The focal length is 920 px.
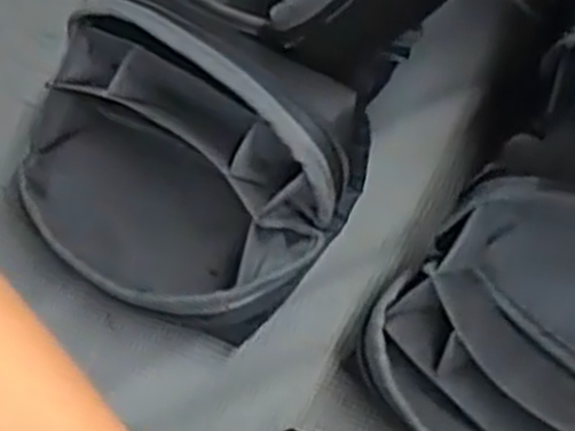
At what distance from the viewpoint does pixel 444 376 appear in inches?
16.91

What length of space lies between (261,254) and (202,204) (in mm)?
66

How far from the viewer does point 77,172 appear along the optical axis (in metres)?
0.518

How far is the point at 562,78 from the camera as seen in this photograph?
45.1 centimetres

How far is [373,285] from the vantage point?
0.507 meters

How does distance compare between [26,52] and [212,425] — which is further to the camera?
[26,52]

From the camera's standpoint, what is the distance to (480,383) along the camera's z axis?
423mm

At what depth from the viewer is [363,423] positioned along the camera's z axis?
0.466 m

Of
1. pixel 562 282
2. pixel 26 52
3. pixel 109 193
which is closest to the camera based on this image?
pixel 562 282

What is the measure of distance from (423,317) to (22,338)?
20.7cm

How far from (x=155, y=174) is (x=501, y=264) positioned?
193 millimetres

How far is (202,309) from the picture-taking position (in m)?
0.445

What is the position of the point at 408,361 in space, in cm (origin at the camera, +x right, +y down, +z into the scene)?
(5.7, 6.9, 43.6)

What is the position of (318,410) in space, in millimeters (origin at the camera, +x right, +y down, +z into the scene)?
(16, 101, 472)

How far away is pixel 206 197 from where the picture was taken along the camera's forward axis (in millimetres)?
510

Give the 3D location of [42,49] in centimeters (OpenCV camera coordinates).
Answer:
(-16.4, -11.2, 61.1)

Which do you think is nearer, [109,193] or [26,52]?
[109,193]

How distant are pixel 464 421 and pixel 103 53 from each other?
26.8cm

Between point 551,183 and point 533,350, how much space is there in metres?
0.094

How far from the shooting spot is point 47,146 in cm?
51.7

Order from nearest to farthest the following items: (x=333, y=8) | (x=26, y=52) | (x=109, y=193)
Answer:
(x=333, y=8)
(x=109, y=193)
(x=26, y=52)

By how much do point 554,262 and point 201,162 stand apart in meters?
0.193

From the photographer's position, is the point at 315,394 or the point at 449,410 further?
the point at 315,394
